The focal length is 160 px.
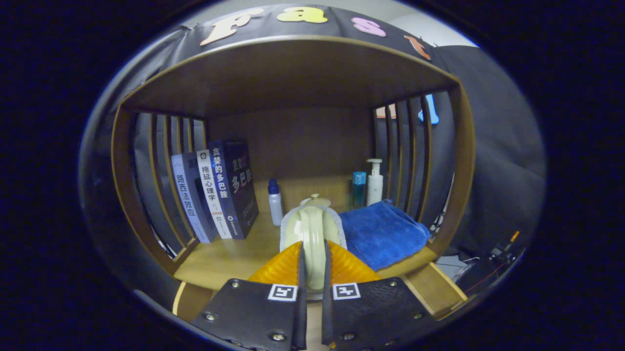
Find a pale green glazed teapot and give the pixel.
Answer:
(312,234)

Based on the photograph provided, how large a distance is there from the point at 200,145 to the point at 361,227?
0.499 metres

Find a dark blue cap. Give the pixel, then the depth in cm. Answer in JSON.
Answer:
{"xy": [273, 188], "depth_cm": 38.6}

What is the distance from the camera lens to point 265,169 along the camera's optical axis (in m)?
0.457

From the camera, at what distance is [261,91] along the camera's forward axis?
0.257 meters

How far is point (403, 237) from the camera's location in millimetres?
246

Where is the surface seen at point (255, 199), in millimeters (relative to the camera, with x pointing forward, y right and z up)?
(469, -190, -62)

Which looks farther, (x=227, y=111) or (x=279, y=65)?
(x=227, y=111)

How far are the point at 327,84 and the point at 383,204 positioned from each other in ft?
1.090

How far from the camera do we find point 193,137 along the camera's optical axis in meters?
0.318

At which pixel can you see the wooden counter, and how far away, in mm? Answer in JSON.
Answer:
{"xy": [219, 261], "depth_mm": 251}

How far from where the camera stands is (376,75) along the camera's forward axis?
195 mm

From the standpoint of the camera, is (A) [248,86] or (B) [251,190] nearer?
(A) [248,86]

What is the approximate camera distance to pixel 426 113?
0.235 metres

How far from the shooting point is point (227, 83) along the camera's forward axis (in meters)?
0.182

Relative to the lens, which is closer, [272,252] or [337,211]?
[272,252]

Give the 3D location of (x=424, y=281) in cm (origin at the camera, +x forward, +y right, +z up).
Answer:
(21.9, 23.7, -25.2)

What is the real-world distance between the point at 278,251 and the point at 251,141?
13.64 inches

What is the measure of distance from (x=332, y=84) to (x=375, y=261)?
362mm

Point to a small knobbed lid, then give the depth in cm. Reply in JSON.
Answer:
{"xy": [315, 199], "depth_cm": 41.6}

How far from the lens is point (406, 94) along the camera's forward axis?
10.20 inches
